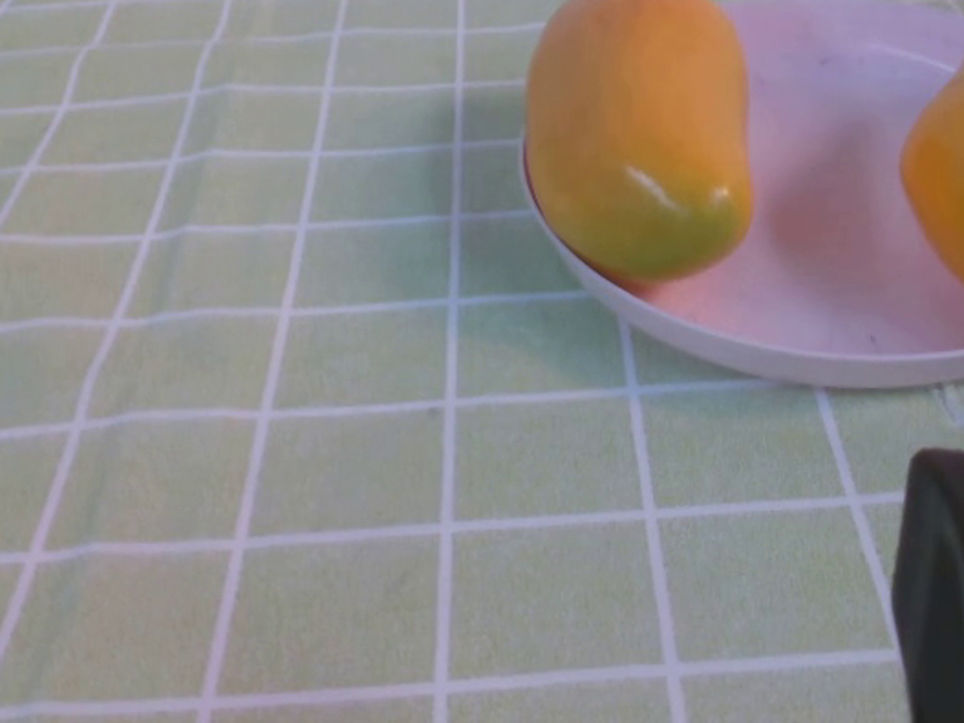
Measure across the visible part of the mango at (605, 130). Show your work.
Actual size ≈ 6.2 cm
Opposite edges: (526, 134), (747, 123)
Size in pixels = sqrt((747 - 526)^2 + (134 - 123)^2) = 221 px
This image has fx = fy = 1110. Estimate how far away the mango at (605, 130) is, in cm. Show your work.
Distance from the camera = focal length * actual size / size in pixels = 1110 * 6.2 / 221 = 31.1 cm
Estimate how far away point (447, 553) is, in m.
0.257
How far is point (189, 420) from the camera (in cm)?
29.1
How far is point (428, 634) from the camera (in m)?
0.242
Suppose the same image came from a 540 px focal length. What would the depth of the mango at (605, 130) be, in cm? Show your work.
Distance from the camera = focal length * actual size / size in pixels = 540 * 6.2 / 221 = 15.1 cm
